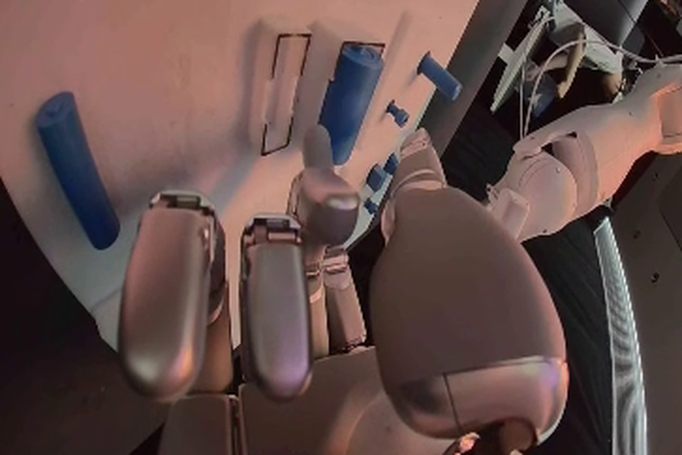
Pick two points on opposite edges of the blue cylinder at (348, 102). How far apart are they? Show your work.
Real size ≈ 2.2 cm
Edge pixels: (325, 94), (364, 108)
Size in the image = √((364 - 325)² + (108 - 94)²) = 41 px
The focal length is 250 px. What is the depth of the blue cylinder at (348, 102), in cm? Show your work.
Depth = focal length × real size / size in the image = 250 × 2.2 / 41 = 13.4 cm
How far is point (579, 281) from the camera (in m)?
1.558
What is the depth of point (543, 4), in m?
1.030
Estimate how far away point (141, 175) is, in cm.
8.2
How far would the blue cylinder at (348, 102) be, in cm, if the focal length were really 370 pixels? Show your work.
Depth = focal length × real size / size in the image = 370 × 2.2 / 41 = 19.9 cm
